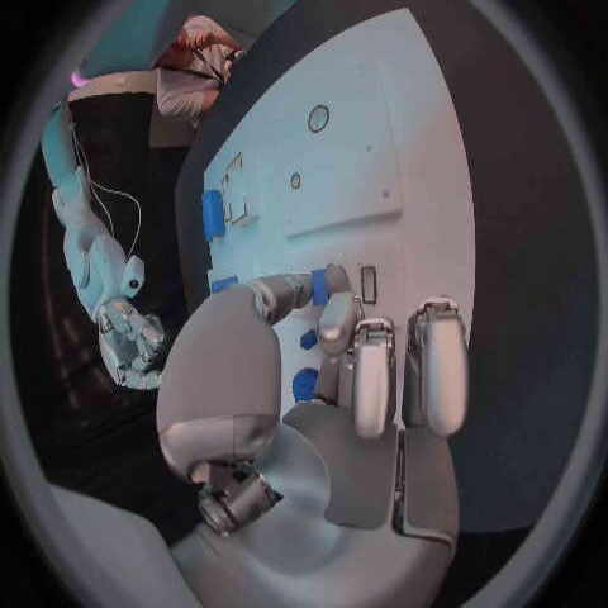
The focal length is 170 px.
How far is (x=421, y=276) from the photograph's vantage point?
0.104 m

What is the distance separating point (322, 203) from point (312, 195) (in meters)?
0.012

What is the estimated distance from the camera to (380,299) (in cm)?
12.1

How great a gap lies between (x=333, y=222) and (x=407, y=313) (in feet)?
0.263

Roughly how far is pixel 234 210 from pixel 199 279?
0.277m

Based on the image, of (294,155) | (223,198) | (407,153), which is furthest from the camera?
(223,198)

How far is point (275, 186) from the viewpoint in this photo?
16.6cm

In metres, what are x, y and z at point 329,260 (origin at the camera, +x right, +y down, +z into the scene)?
(0.020, -0.030, 0.142)

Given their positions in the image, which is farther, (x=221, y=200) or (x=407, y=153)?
(x=221, y=200)

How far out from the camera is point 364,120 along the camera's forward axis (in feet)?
0.317

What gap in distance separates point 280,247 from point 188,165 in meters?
0.440

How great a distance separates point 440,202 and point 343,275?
0.273 feet

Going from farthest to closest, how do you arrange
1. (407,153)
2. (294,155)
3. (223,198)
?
(223,198), (294,155), (407,153)

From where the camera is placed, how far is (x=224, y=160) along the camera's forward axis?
8.87 inches

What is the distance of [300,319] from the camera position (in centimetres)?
18.7

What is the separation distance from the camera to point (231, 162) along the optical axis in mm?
185

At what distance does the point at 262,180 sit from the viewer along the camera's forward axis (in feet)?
0.582

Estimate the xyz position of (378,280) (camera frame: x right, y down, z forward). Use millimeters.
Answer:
(53, -14, 119)

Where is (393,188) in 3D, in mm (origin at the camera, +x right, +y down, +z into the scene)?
(60, -64, 99)

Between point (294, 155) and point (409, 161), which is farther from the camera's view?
point (294, 155)

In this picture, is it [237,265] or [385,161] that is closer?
[385,161]

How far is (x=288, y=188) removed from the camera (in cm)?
15.2

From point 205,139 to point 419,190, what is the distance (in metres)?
0.409
